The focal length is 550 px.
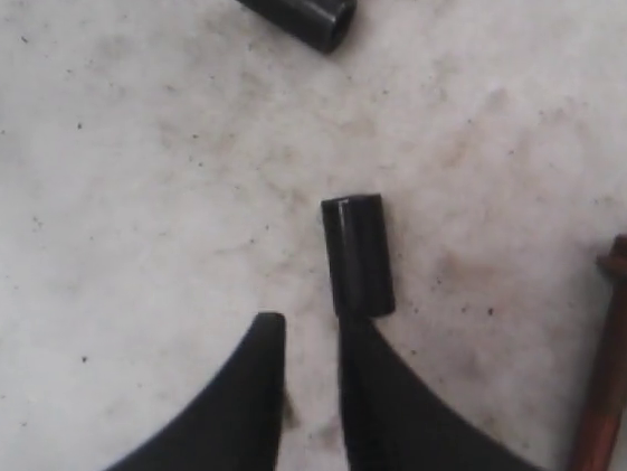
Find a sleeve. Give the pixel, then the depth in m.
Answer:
[357,251], 0.152 m

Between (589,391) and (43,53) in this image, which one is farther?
(43,53)

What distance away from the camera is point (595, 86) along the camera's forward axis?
15.1cm

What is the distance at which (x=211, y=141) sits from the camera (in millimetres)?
170

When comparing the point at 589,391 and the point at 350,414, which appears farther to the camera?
the point at 589,391

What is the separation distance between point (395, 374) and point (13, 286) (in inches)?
5.83

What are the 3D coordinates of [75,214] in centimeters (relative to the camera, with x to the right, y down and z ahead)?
(-7.8, -0.7, 18.0)

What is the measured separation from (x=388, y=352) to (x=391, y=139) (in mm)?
80

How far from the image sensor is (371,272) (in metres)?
0.153

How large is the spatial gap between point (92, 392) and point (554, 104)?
16.9cm

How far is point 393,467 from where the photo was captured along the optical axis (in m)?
0.066

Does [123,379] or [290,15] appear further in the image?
[123,379]

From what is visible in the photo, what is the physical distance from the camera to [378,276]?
153 millimetres

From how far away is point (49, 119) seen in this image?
178mm

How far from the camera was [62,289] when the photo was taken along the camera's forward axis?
18.3 cm

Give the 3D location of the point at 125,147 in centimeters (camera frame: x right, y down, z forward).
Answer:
(-6.0, -2.8, 17.5)

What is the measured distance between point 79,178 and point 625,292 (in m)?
0.164

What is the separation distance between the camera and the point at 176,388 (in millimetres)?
180
